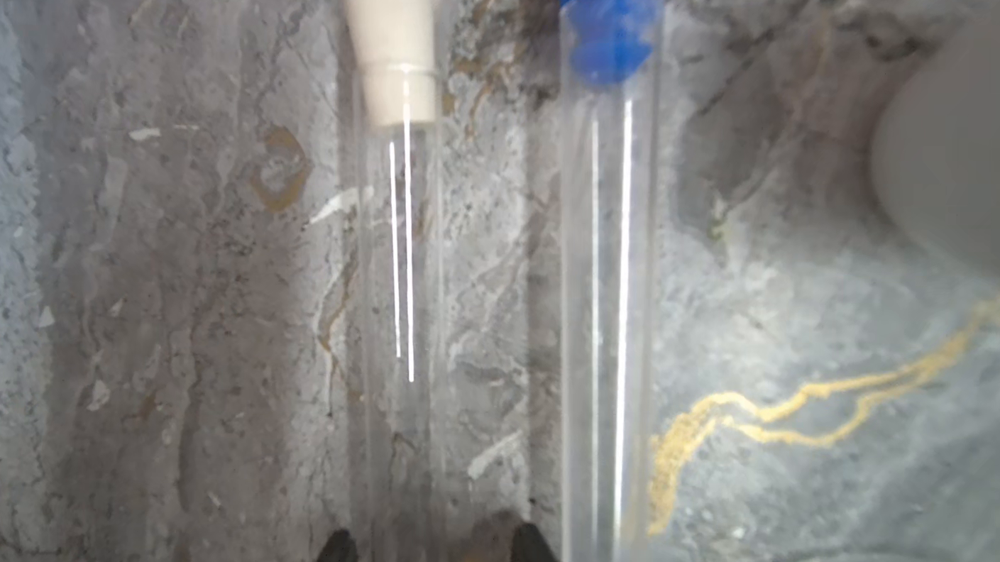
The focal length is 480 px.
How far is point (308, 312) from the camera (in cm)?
9.6
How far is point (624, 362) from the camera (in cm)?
8.9
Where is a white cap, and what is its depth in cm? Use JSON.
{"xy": [386, 57], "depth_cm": 7.7}
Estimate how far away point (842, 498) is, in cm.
8.7
